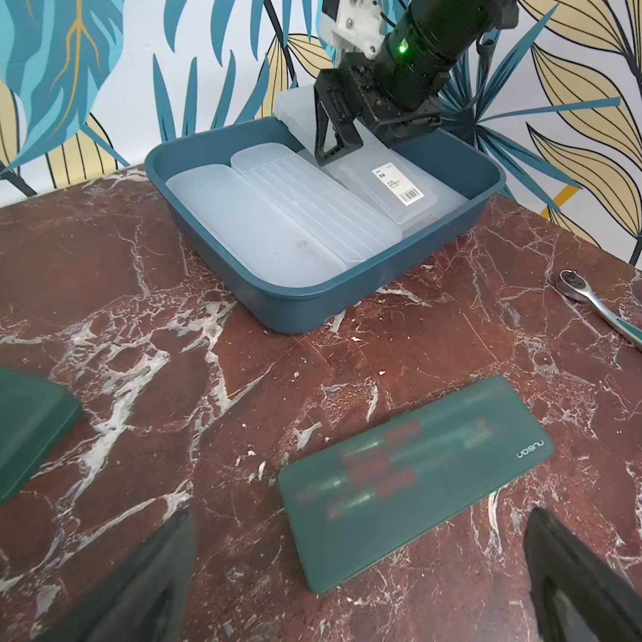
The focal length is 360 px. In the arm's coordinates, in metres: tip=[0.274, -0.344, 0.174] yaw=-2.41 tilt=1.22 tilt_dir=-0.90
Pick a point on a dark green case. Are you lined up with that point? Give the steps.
Dark green case: pixel (367, 493)
Where the gripper would land if it went straight down: (315, 606)
Gap right in the image: about 0.029 m
Gap up in the image: about 0.053 m
Image right, in the arm's axes = (cos(yaw), sin(yaw)) = (cos(-2.41), sin(-2.41)) = (-0.744, -0.668)
Image up, in the arm's axes = (-sin(yaw), cos(yaw)) = (0.668, -0.744)
Move = gap right * image right + gap up * image up = 0.029 * (-0.744, -0.668) + 0.053 * (0.668, -0.744) = (0.014, -0.059) m
Target = tip + move = (0.274, -0.344) + (0.014, -0.059) = (0.288, -0.403) m
Distance to move = sqrt(0.014^2 + (-0.059)^2) = 0.061 m
Lined up (within 0.02 m)? 0.061 >= 0.02, so no
